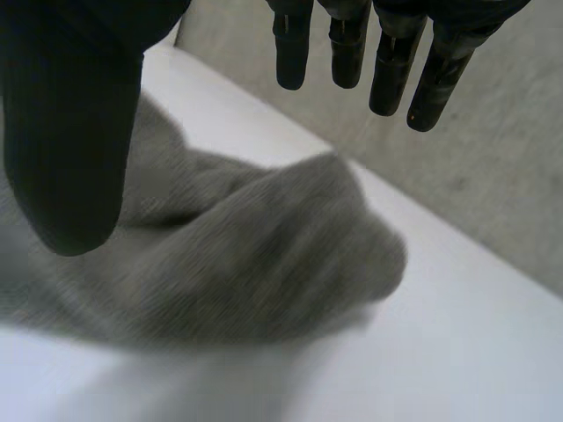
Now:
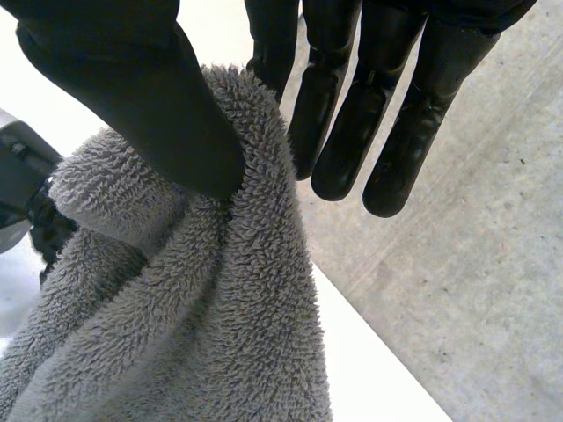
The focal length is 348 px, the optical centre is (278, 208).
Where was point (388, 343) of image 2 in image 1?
[402, 189]
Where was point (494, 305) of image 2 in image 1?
[506, 118]
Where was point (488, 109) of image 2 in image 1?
out of view
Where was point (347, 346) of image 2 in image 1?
[364, 195]
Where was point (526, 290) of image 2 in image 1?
[541, 90]
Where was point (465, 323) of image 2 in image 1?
[479, 144]
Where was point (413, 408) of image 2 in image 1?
[440, 236]
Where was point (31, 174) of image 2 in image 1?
out of view
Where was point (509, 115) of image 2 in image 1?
out of view
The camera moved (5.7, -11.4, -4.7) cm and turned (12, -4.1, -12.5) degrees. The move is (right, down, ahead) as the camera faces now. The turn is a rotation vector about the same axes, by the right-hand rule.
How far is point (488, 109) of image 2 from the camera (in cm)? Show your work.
In image 1: out of view, so can't triangulate
Depth ≈ 62.9 cm
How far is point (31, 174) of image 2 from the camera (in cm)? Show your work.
In image 1: out of view, so can't triangulate
Depth ≈ 22.0 cm
